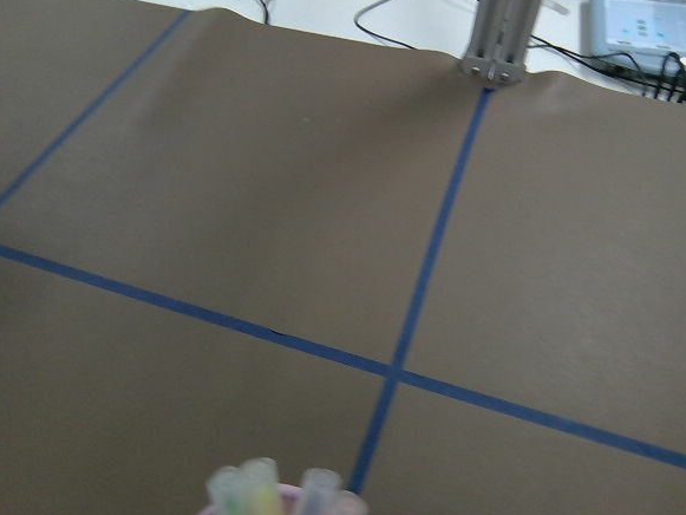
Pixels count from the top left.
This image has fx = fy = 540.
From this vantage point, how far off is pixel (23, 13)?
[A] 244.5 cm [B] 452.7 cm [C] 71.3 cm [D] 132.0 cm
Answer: [C]
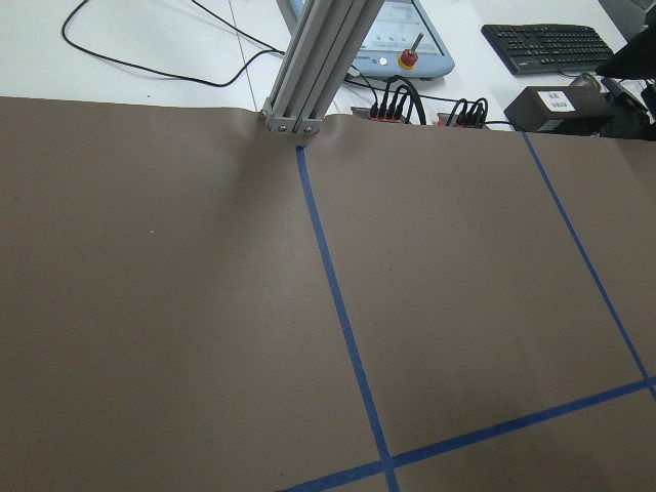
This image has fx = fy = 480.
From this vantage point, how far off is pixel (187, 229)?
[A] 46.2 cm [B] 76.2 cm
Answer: [A]
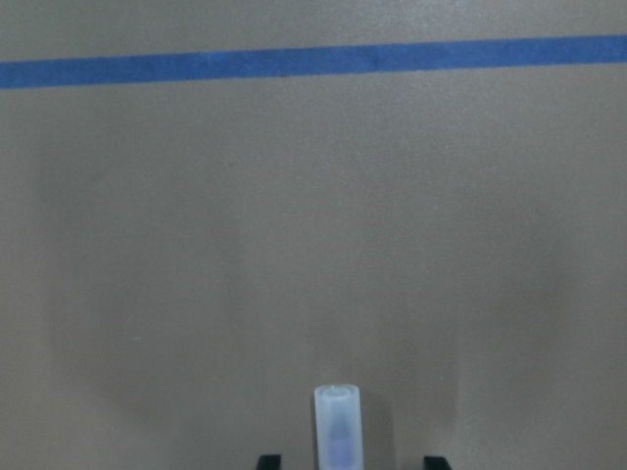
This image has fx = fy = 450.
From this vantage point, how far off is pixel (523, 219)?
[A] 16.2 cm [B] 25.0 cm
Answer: [A]
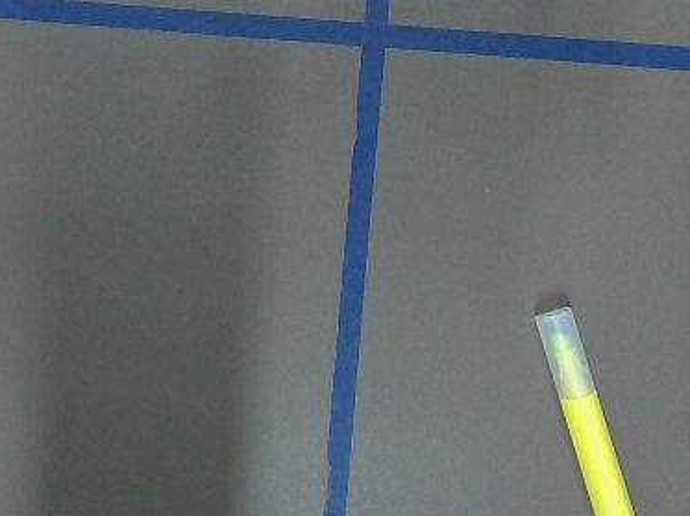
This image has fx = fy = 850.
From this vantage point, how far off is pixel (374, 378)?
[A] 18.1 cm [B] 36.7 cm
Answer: [B]
